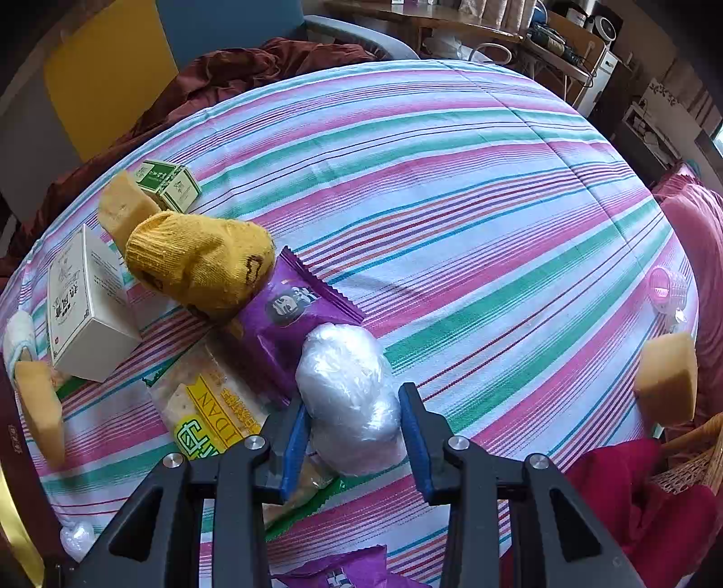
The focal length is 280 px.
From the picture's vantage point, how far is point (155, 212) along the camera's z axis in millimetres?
122

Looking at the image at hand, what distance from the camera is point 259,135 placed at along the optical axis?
206mm

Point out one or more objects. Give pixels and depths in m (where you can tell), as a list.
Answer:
- cracker pack (208, 416): 0.113 m
- purple snack packet (293, 326): 0.120 m
- pink plastic cup (666, 289)
- small green box (170, 182): 0.152 m

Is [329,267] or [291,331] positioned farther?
[329,267]

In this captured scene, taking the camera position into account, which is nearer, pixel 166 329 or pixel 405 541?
pixel 405 541

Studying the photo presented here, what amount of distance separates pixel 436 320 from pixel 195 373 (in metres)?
0.130

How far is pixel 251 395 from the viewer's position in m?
0.122

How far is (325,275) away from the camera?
0.521ft

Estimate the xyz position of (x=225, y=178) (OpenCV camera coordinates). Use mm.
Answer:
(-106, -112, 188)

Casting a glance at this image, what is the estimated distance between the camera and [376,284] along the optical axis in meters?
0.156

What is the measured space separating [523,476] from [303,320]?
105mm

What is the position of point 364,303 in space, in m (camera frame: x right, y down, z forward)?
(0.005, -0.007, 0.152)

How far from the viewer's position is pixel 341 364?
0.104 metres

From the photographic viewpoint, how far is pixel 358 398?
99mm

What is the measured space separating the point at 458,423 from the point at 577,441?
9.1cm

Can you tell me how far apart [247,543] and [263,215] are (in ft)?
0.598

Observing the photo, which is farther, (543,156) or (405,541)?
(543,156)

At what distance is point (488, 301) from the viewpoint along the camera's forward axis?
0.152 metres
